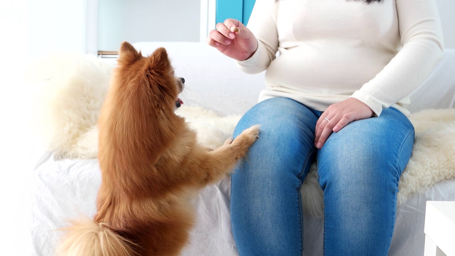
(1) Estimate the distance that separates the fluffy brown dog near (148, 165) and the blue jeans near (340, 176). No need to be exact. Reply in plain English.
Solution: Approximately 43 cm.
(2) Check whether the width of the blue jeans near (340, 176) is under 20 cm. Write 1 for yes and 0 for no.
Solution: 0
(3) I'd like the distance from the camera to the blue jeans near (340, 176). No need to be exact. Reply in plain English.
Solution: Approximately 107 cm.
